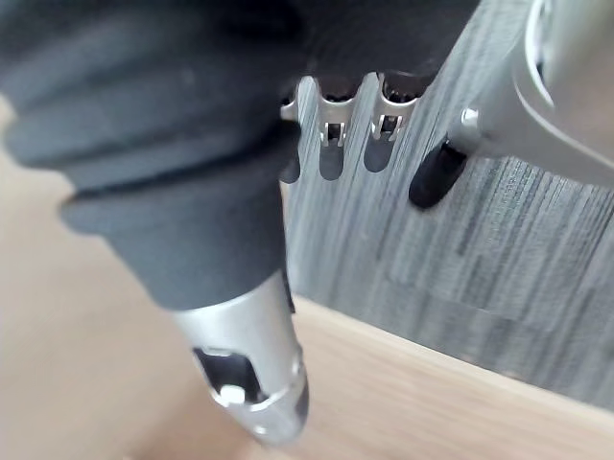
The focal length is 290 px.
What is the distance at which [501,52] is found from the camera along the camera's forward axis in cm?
48.1

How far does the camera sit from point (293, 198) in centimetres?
65.8

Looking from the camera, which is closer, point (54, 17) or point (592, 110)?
point (54, 17)

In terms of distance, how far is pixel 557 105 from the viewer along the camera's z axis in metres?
0.180

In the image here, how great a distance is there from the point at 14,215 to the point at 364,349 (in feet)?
1.861

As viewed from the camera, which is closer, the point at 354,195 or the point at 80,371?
the point at 80,371

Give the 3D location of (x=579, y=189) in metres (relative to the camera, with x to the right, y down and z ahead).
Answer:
(0.468, -0.087, 0.478)

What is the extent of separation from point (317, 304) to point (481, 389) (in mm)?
351

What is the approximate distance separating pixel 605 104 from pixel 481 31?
1.504 ft

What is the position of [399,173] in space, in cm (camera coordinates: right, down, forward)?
(19.7, -13.3, 57.1)

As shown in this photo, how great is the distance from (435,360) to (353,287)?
21.2 centimetres

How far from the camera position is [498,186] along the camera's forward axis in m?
0.518

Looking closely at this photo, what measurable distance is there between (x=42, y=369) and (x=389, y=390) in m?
0.563

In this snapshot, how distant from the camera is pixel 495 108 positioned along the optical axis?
265 mm

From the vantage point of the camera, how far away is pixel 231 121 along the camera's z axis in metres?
0.038

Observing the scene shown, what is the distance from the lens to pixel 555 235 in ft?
1.645

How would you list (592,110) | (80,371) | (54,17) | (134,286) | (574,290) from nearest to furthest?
(54,17) → (592,110) → (80,371) → (134,286) → (574,290)

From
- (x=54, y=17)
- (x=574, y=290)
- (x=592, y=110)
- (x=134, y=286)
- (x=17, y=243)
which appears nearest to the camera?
(x=54, y=17)

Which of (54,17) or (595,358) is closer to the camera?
(54,17)

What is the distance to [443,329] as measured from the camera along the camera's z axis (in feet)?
1.948

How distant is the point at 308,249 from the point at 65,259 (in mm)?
483

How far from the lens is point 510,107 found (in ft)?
0.753

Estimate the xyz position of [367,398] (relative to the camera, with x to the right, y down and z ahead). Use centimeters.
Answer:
(14.2, 32.6, 60.2)
